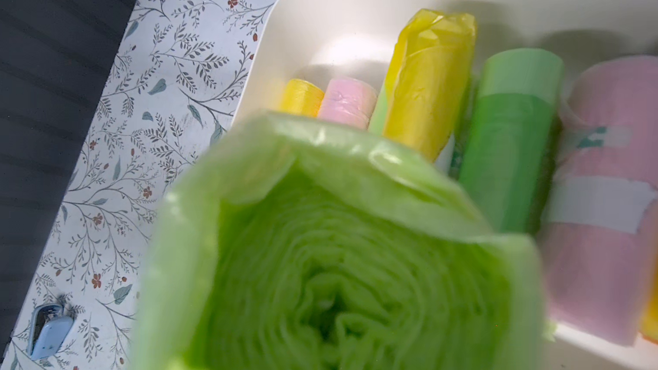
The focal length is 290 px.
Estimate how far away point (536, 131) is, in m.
0.155
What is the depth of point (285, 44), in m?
0.250
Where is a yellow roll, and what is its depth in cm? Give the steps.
Pixel: (302, 98)
Opposite edges: (283, 93), (320, 104)
Size in pixels = sqrt((320 - 283)**2 + (104 - 93)**2) = 39 px
Actual size ~ 3.6 cm
Depth = focal length * actual size / size in pixels = 290 * 3.6 / 39 = 26.8 cm
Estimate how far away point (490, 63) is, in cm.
17.4
